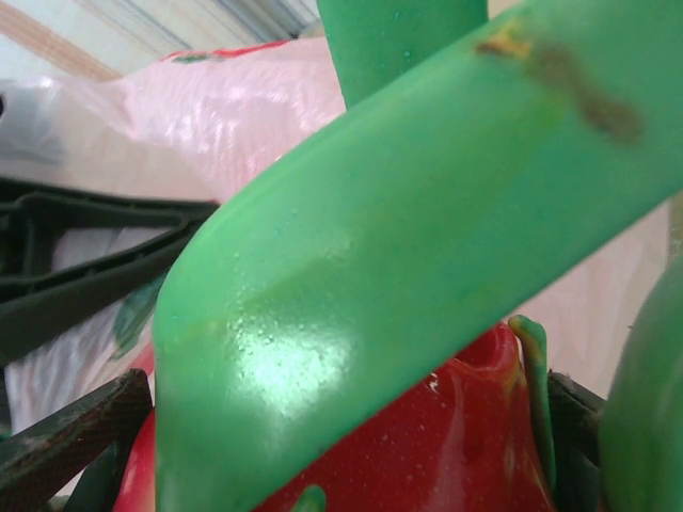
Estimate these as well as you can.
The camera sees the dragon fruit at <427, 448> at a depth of 65 mm.
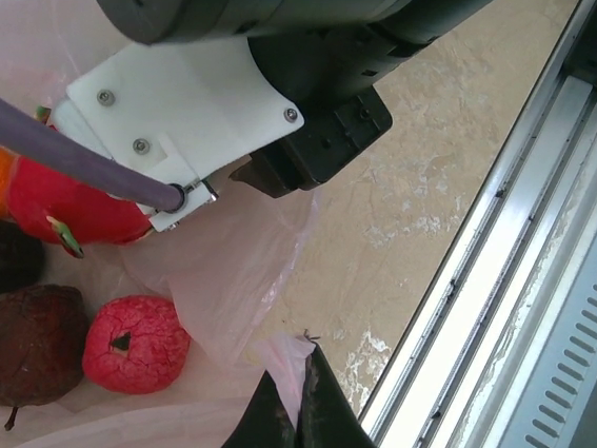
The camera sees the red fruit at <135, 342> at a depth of 253 mm.
